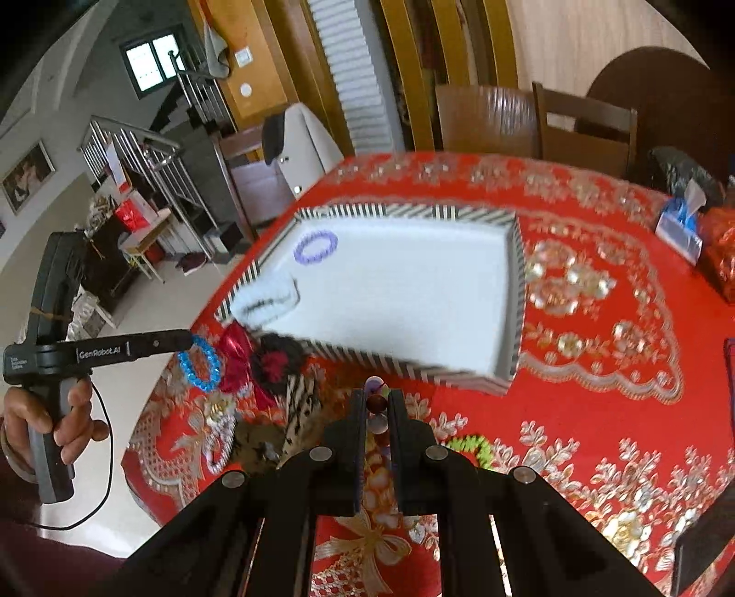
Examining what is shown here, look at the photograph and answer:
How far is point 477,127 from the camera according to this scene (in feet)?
2.501

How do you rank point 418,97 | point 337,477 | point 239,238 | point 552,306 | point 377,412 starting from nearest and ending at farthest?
point 337,477 → point 377,412 → point 552,306 → point 418,97 → point 239,238

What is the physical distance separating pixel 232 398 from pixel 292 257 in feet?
0.726

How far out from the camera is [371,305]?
0.308m

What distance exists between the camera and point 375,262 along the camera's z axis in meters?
0.348

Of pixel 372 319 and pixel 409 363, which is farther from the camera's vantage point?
pixel 372 319

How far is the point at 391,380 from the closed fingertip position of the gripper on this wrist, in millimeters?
124

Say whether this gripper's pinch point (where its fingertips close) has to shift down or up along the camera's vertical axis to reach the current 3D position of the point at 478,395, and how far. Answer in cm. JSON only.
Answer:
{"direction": "down", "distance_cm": 2.3}

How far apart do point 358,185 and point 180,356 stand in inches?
17.82

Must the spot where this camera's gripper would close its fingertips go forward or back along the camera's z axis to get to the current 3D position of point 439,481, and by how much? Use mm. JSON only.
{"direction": "back", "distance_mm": 55}

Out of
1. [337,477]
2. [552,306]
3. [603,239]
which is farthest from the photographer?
[603,239]

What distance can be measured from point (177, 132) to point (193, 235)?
5.855ft

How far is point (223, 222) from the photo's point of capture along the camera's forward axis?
6.706 ft

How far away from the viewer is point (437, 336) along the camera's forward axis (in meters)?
0.266

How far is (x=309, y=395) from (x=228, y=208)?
2.437 meters

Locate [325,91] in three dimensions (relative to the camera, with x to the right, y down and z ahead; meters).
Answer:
(-0.183, -0.941, 0.840)

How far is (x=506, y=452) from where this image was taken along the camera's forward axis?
0.623ft

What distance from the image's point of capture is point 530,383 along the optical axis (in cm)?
21.8

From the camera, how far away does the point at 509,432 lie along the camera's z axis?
199 mm

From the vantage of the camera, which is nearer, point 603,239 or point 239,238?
point 603,239

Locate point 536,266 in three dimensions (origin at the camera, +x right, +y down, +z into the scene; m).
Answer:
(0.199, -0.071, 0.295)

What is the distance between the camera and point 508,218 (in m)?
0.309

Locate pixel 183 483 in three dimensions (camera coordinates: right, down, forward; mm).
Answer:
(-203, 170, 222)

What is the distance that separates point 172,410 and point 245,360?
13.9 cm

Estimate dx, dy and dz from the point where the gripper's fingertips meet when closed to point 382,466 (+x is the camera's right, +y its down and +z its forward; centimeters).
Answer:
(0.9, 7.6, 7.8)

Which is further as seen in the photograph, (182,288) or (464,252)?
(182,288)

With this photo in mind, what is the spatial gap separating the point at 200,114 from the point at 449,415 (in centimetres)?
397.4
